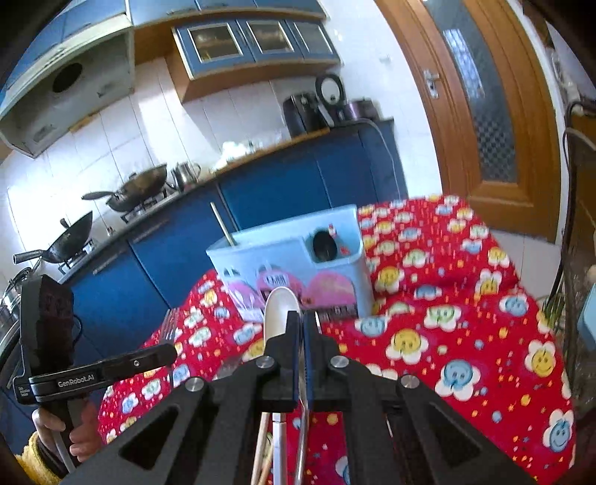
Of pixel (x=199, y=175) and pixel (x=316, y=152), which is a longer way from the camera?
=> Pixel (x=199, y=175).
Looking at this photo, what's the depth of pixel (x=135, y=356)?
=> 13.7 cm.
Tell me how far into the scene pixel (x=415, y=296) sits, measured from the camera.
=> 25.1 cm.
